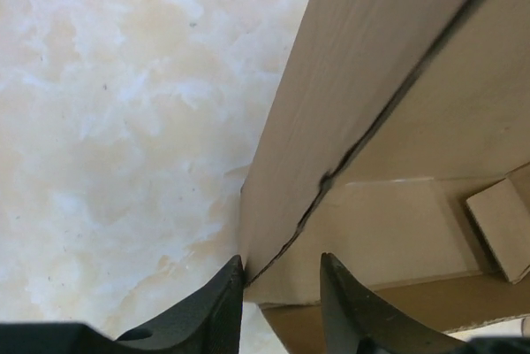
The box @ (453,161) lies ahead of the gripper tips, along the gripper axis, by 7.6 cm.
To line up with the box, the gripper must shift right.
